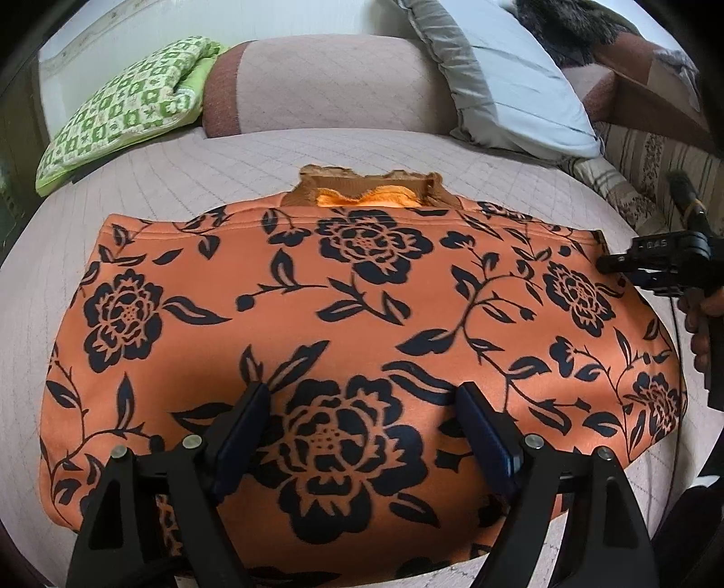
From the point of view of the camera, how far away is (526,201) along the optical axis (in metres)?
0.311

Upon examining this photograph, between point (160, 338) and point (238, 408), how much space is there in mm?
80

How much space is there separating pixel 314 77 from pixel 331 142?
191 millimetres

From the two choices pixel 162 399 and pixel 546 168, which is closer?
pixel 162 399

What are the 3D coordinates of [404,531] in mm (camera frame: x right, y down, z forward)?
(16, 84, 80)

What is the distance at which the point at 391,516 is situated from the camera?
8.4 cm

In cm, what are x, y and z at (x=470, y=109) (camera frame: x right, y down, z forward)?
(19.0, -34.3, 36.6)

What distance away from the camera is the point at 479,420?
89 millimetres

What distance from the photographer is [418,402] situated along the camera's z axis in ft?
0.380

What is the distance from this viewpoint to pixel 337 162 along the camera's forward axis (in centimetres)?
32.3

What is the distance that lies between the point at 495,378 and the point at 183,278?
19.1 centimetres

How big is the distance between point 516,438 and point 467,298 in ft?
0.326

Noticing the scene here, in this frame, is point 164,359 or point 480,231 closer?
point 164,359

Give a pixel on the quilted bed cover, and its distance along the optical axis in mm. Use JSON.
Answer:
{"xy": [271, 154], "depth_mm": 340}

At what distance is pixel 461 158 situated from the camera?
0.379 meters

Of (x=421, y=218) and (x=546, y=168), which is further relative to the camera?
(x=546, y=168)

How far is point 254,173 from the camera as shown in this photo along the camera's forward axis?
0.972 feet

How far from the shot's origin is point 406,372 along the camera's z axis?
0.125m
